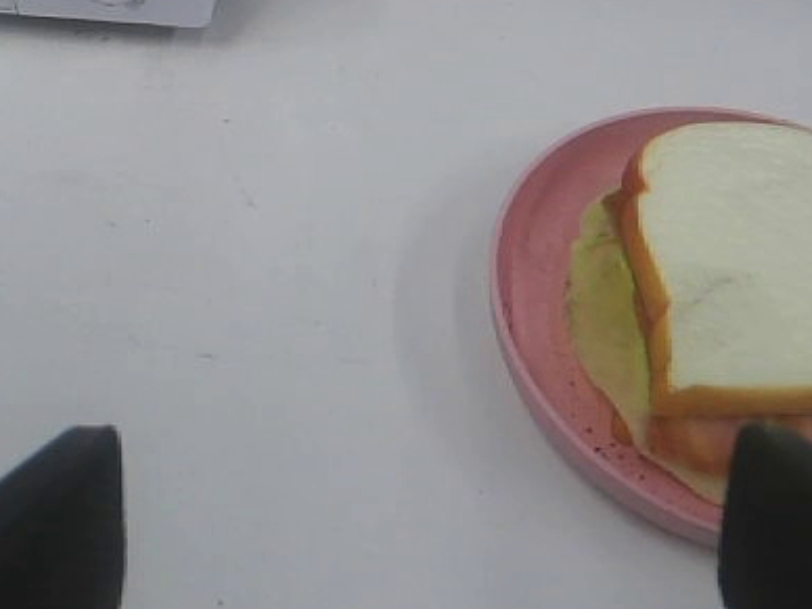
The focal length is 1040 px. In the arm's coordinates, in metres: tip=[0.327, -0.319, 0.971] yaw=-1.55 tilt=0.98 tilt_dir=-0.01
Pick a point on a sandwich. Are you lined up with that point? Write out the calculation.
Sandwich: pixel (775, 273)
Where the gripper would land if lowered straight down: below the picture
Gap right in the picture ≈ 0.148 m
Gap up in the picture ≈ 0.170 m
Picture right, in the arm's axes = (cos(yaw), sin(yaw)) = (cos(-1.55), sin(-1.55)) = (0.021, -1.000)
Picture up, in the arm's axes = (-sin(yaw), cos(yaw)) = (1.000, 0.021)
Move = gap right × picture right + gap up × picture up = 0.148 × (0.021, -1.000) + 0.170 × (1.000, 0.021) = (0.173, -0.144) m
Goal = tip + move = (0.327, -0.319) + (0.173, -0.144) = (0.500, -0.463) m
Length of the move = √(0.173² + (-0.144)²) = 0.225 m
Lined up (within 0.02 m)? 0.225 ≥ 0.02, so no
